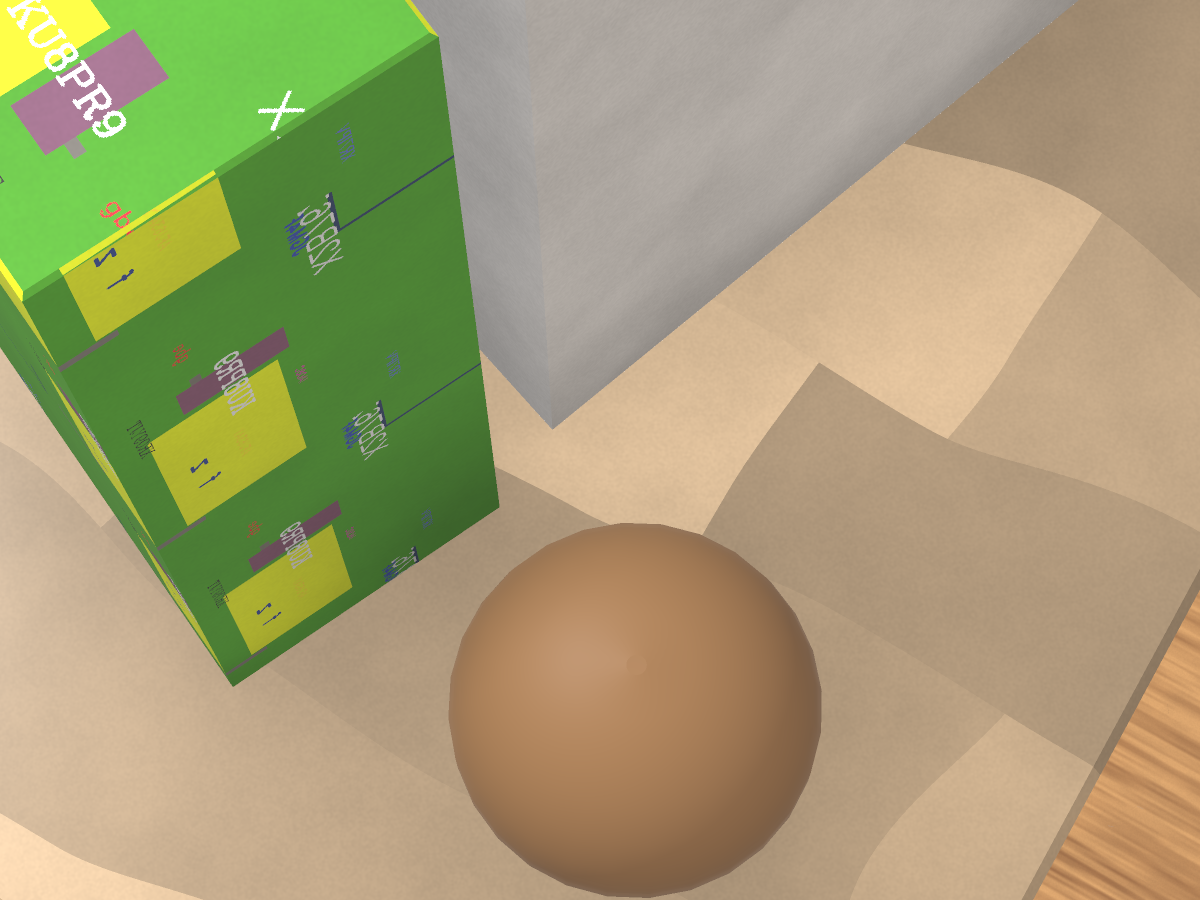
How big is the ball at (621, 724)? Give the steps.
Physical size ≈ 6.5 cm
Endpoints: (514, 851), (755, 569)
Size in the image = sqrt((755 - 514)^2 + (851 - 569)^2) = 371 px
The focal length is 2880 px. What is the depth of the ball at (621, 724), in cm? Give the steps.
Depth = focal length * physical size / size in the image = 2880 * 6.5 / 371 = 50.5 cm
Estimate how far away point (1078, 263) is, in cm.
57.7
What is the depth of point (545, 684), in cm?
48.6
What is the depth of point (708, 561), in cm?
50.0
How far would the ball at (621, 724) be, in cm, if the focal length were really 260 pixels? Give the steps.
Depth = focal length * physical size / size in the image = 260 * 6.5 / 371 = 4.6 cm
